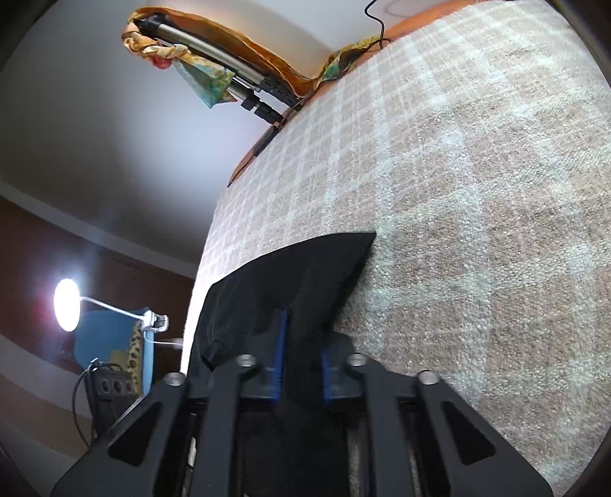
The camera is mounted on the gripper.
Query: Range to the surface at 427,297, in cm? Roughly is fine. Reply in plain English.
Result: The camera is separated from the surface at 427,297 by 8cm.
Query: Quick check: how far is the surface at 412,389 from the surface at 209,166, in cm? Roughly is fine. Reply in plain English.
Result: The segment joining the surface at 412,389 and the surface at 209,166 has a length of 68cm.
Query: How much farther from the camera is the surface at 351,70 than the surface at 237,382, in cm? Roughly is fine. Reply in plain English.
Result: Measured from the camera, the surface at 351,70 sits behind the surface at 237,382 by 14cm.
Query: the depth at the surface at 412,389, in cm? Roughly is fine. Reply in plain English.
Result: Measured from the camera, the surface at 412,389 is 6cm away.
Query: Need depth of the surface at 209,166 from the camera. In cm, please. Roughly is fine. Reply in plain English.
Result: The camera sees the surface at 209,166 at a depth of 59cm.
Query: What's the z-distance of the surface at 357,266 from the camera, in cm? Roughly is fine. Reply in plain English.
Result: The camera is separated from the surface at 357,266 by 12cm.
